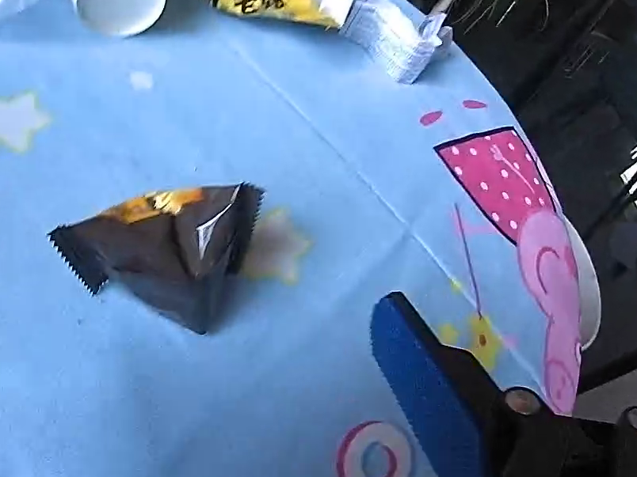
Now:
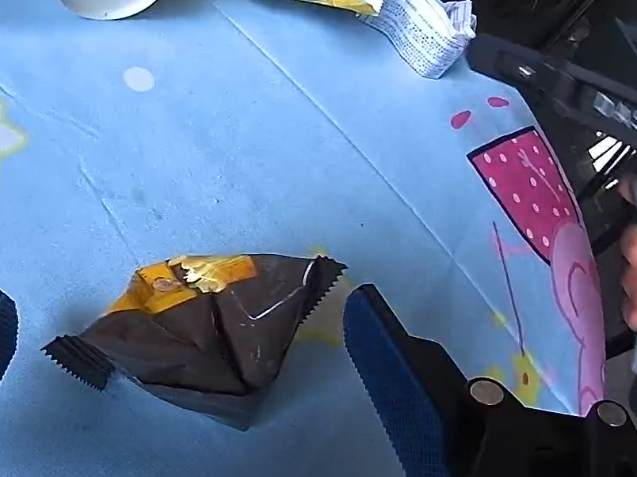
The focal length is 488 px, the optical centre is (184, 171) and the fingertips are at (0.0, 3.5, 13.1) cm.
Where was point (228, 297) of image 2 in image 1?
[183, 217]
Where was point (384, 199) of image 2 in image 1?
[345, 177]
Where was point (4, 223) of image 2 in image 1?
[34, 176]
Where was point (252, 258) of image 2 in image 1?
[201, 189]
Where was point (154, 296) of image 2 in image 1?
[130, 214]
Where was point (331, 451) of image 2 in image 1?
[283, 365]
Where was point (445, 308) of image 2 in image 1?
[397, 270]
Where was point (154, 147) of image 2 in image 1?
[150, 130]
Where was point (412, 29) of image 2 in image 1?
[383, 40]
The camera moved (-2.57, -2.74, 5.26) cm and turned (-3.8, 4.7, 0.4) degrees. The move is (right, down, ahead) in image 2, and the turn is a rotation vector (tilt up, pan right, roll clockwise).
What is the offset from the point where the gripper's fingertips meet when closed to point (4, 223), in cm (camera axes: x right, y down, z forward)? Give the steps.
Same point in image 1: (34, 176)
Lens distortion: small
With the camera's turn undone = (34, 176) rotated by (3.8, -4.7, -0.4) degrees = (-11, 144)
Disparity in y = 144 − 223 = -79 px
Pixels from centre = 144 − 171 = -27 px
Depth = (focal length × move down − pixels from centre × move ahead) / disparity = (488 × (-2.74) − (-27) × 5.26) / (-79) = (-1337.12 − (-142.02)) / (-79) = -1195.1 / (-79) = 15.1 cm
Right of the camera ≈ -5.9 cm
Down from the camera ≈ 1.7 cm
From the fingertips = (right, down, depth) − fingertips = (-5.9, 1.7, 15.1) − (0.0, 3.5, 13.1) = (-5.9, -1.8, 2.0) cm
Between the fingers? no
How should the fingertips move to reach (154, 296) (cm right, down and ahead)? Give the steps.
Same point in image 1: (130, 214)
Lens distortion: small
With the camera's turn undone = (130, 214) rotated by (3.8, -4.7, -0.4) degrees = (89, 182)
Disparity in y = 182 − 296 = -114 px
Pixels from centre = 182 − 171 = 11 px
Depth = (focal length × move down − pixels from centre × move ahead) / disparity = (488 × (-2.74) − 11 × 5.26) / (-114) = (-1337.12 − 57.86) / (-114) = -1394.98 / (-114) = 12.2 cm
Right of the camera = (x − centre x) × depth / focal length = (154 − 184) × 12.2 / 488 = -0.8 cm
Down from the camera = (y − centre y) × depth / focal length = (296 − 171) × 12.2 / 488 = 3.1 cm
From the fingertips = (right, down, depth) − fingertips = (-0.8, 3.1, 12.2) − (0.0, 3.5, 13.1) = (-0.8, -0.4, -0.9) cm
Between the fingers? yes
